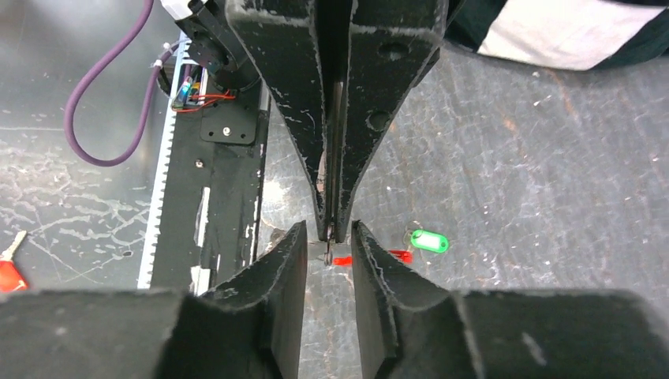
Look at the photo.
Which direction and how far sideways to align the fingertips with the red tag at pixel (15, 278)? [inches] 13.8 in to the left
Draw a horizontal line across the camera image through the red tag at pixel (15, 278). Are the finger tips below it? no
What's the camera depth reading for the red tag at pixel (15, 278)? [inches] approx. 14.7 in
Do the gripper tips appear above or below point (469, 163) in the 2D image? below
